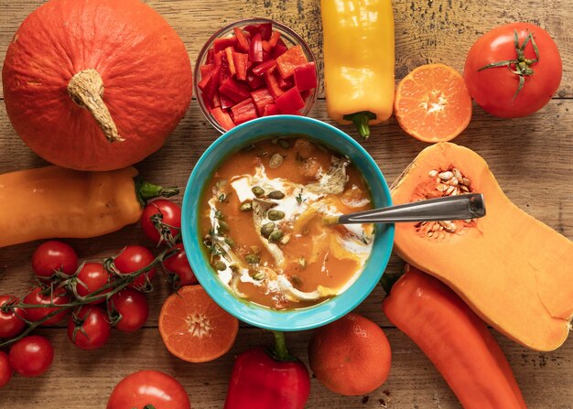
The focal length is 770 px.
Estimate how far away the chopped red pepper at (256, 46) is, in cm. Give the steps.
Edge pixels: (257, 33), (256, 63)
True size ≈ 2.4 cm
Apparent size = sqrt((257 - 256)^2 + (63 - 33)^2) = 30 px
Depth = focal length * true size / apparent size = 770 * 2.4 / 30 = 61.6 cm
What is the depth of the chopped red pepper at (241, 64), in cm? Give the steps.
Edge pixels: (240, 52), (240, 80)
True size ≈ 2.2 cm
Apparent size = 80 - 52 = 28 px
Depth = focal length * true size / apparent size = 770 * 2.2 / 28 = 60.5 cm
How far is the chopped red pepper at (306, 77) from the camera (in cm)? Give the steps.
Edge pixels: (308, 62), (308, 90)
True size ≈ 2.3 cm
Apparent size = 90 - 62 = 28 px
Depth = focal length * true size / apparent size = 770 * 2.3 / 28 = 63.2 cm
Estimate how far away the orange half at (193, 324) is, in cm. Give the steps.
Edge pixels: (165, 300), (224, 354)
True size ≈ 6.5 cm
Apparent size = sqrt((224 - 165)^2 + (354 - 300)^2) = 80 px
Depth = focal length * true size / apparent size = 770 * 6.5 / 80 = 62.6 cm
